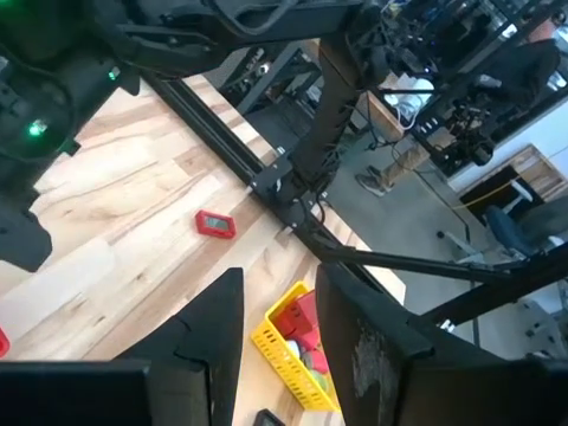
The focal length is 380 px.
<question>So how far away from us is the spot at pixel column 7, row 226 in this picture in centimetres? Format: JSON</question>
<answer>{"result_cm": 17.2}</answer>
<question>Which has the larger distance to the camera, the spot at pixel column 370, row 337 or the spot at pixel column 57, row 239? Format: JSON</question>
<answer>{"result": "spot at pixel column 57, row 239"}</answer>
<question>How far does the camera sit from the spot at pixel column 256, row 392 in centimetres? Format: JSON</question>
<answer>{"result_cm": 48.2}</answer>
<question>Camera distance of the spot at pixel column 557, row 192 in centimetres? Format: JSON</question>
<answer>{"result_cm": 403.5}</answer>
